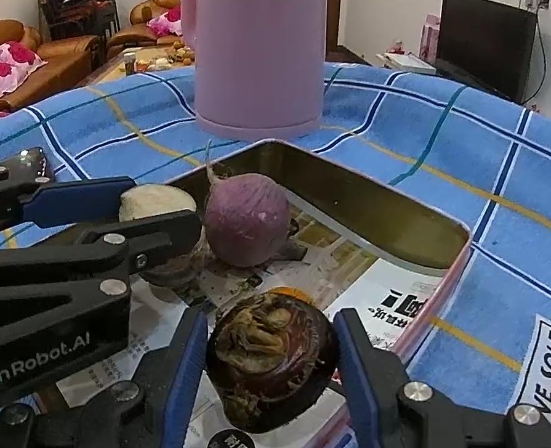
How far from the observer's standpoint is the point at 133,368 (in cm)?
15.9

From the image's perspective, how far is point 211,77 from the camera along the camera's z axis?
34.6 centimetres

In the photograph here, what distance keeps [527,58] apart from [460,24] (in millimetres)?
551

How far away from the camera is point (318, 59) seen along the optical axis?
348 millimetres

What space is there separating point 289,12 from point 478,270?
0.26 m

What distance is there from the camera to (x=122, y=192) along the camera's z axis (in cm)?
16.6

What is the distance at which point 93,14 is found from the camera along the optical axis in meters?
3.08

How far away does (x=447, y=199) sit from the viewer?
11.32 inches

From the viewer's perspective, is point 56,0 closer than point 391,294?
No

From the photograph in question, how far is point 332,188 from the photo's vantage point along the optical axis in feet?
0.79

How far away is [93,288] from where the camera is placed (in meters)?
0.09

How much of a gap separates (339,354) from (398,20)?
3265 mm

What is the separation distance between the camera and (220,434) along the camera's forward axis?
13.7 centimetres

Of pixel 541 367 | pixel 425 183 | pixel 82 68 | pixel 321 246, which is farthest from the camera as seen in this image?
pixel 82 68

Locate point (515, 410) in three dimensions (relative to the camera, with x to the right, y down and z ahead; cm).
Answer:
(5.3, 4.1, 6.4)

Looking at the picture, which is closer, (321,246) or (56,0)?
(321,246)

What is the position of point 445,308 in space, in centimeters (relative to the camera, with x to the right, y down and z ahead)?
(9.8, 4.8, 19.8)

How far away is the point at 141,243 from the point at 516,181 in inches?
12.28

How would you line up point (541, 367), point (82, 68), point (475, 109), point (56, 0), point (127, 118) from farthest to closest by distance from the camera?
point (56, 0) > point (82, 68) > point (127, 118) > point (475, 109) > point (541, 367)

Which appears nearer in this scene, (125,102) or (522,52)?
(125,102)

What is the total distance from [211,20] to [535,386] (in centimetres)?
37.5

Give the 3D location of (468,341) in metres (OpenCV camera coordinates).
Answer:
(0.104, 0.063, 0.178)

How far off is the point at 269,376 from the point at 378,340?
3.67 inches
